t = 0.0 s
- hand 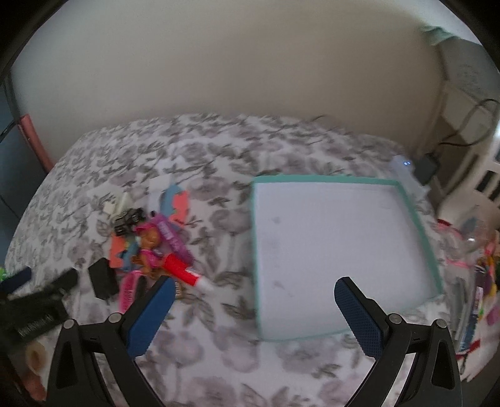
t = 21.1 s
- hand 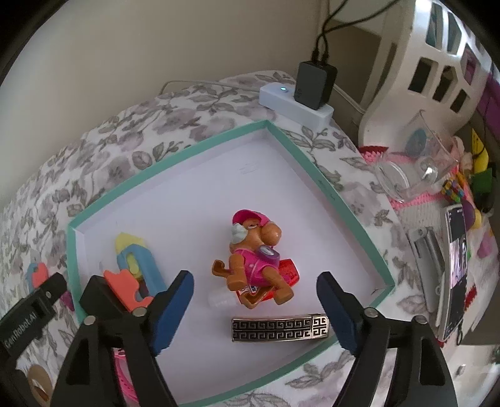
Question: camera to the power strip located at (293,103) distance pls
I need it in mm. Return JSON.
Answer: {"result_mm": 236}

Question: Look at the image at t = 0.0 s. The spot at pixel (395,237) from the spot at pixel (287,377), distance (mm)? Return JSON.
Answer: {"result_mm": 270}

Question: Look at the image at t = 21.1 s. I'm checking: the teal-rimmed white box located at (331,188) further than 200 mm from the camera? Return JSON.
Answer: {"result": false}

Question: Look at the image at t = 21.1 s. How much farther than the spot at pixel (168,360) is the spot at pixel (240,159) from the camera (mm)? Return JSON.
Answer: {"result_mm": 88}

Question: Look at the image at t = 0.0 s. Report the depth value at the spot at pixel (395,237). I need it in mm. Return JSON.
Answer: {"result_mm": 260}

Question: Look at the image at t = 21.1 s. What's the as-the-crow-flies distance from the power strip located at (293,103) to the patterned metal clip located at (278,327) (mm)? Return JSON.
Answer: {"result_mm": 274}

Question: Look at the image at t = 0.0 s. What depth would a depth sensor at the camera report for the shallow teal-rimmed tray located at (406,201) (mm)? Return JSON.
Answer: {"result_mm": 279}

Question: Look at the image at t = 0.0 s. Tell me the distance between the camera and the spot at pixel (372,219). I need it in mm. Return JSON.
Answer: {"result_mm": 279}

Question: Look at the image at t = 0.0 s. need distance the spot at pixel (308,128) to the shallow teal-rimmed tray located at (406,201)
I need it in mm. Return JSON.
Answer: {"result_mm": 290}

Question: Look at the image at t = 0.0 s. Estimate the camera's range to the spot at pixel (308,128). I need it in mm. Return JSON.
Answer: {"result_mm": 432}

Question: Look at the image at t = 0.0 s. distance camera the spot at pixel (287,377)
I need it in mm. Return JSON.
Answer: {"result_mm": 166}

